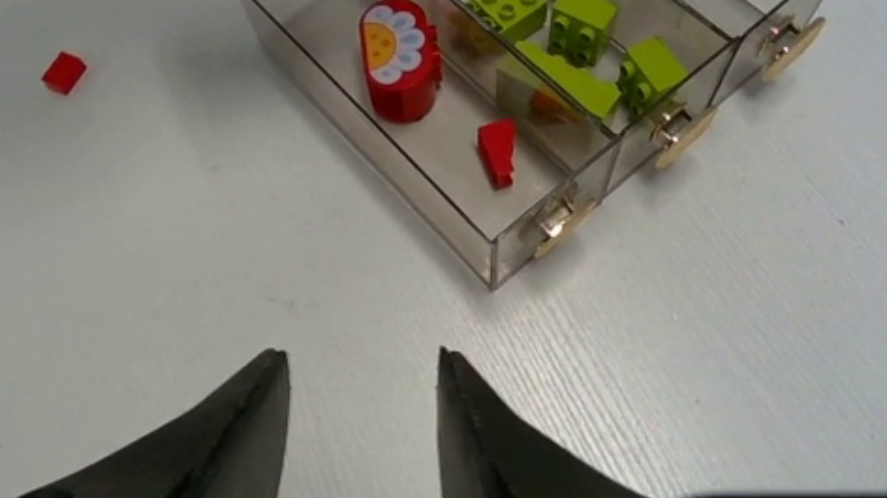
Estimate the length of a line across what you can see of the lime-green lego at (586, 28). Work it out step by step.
Real size: about 3.3 cm
Edges: (554, 18), (611, 37)
Size in pixels = sqrt((611 - 554)^2 + (37 - 18)^2) = 60 px
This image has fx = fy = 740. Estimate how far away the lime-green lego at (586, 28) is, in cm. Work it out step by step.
Depth = focal length * real size / size in pixels = 740 * 3.3 / 60 = 40.7 cm
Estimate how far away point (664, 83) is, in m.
0.380
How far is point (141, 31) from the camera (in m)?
0.479
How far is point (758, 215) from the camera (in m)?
0.386
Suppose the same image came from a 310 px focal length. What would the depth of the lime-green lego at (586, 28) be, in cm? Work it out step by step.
Depth = focal length * real size / size in pixels = 310 * 3.3 / 60 = 17.1 cm
